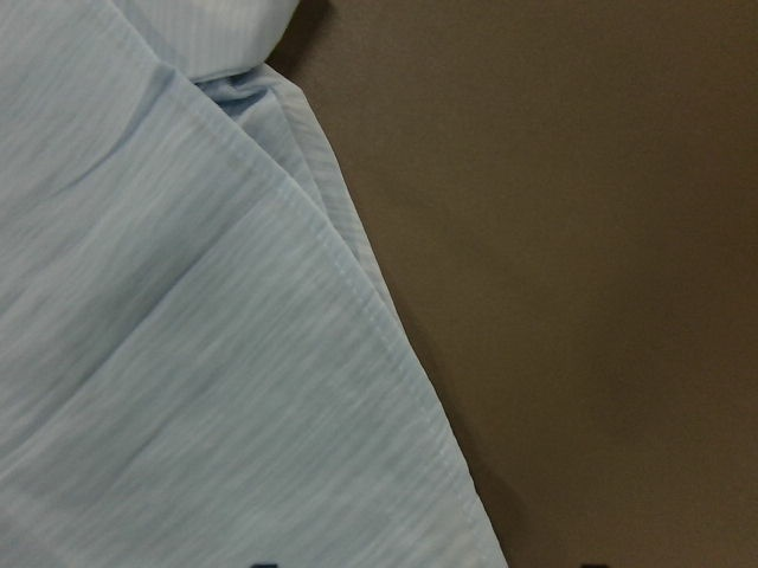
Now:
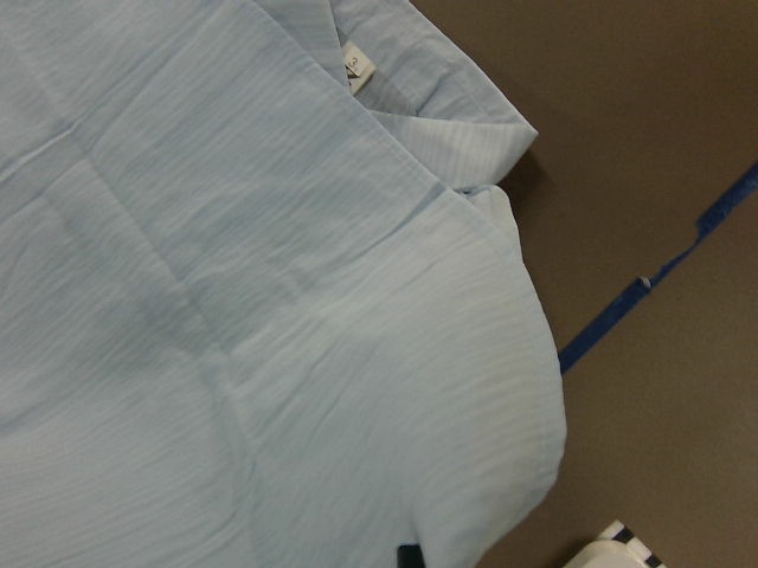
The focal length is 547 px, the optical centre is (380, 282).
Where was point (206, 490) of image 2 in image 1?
out of view
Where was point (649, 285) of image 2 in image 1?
out of view
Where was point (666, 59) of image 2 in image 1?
out of view
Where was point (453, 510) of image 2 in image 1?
out of view
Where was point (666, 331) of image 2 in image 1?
out of view
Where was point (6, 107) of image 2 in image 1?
out of view
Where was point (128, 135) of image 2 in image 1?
out of view
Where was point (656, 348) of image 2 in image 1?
out of view
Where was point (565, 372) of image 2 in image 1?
out of view
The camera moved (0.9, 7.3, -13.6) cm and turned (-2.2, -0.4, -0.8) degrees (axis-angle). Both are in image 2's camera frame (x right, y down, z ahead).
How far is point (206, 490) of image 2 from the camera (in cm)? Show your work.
Same point in image 1: out of view, so can't triangulate
Depth ~ 30.2 cm
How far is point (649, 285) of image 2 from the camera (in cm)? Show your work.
Same point in image 1: out of view, so can't triangulate
Depth ~ 29.9 cm
